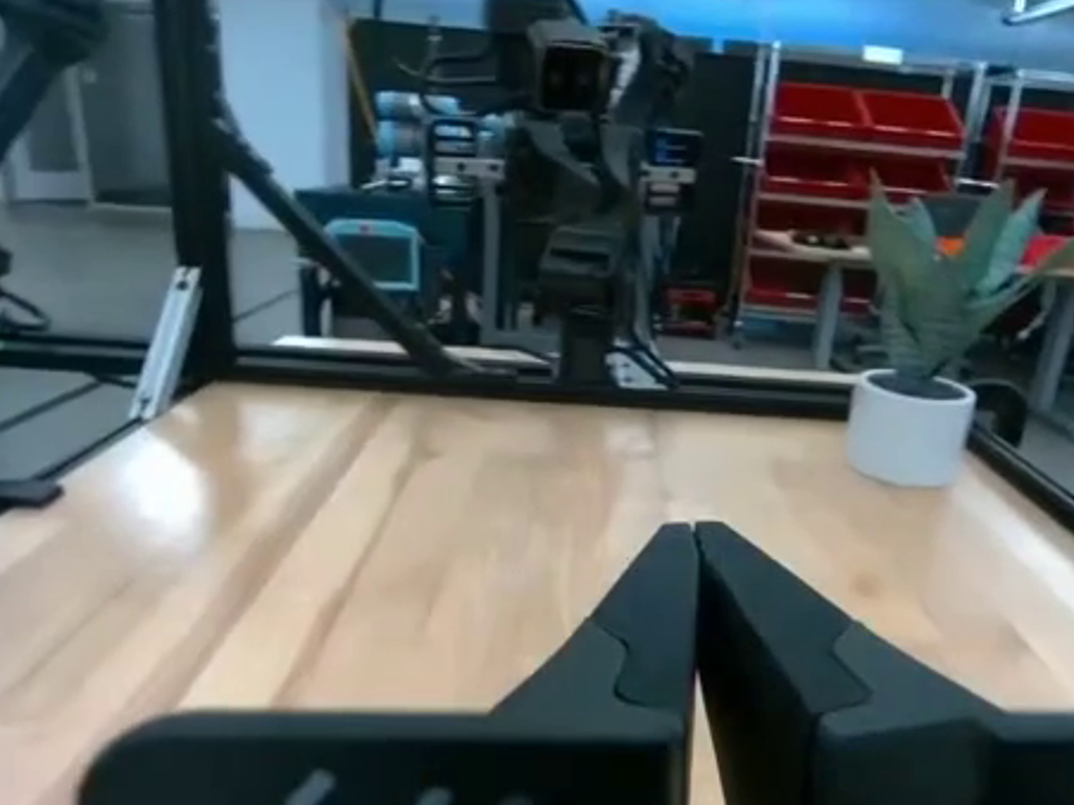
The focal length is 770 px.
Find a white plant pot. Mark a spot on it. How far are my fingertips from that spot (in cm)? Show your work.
Where the fingertips would meet: pixel (686, 551), depth ≈ 10.9 cm
White plant pot: pixel (908, 432), depth ≈ 60.1 cm
Forward = object depth - fingertip depth = 60.1 - 10.9 = 49.2 cm
Right of the fingertips ≈ 22.1 cm
Down from the fingertips ≈ -0.9 cm
Distance = sqrt(forward^2 + right^2 + down^2) = sqrt(49.2^2 + 22.1^2 + (-0.9)^2) = 53.9 cm
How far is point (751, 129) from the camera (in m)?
3.998
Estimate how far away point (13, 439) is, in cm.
250.6
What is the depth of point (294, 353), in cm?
76.5
